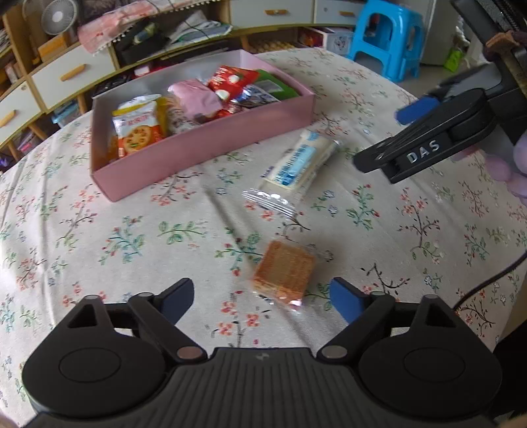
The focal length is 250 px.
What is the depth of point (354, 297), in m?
0.105
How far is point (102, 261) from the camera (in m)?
0.187
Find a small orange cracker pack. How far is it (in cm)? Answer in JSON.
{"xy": [283, 272], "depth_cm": 16.0}
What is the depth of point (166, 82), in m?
0.317
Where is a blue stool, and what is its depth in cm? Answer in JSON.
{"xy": [384, 37], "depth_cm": 108.7}
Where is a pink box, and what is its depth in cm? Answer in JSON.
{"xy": [210, 145], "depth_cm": 23.3}
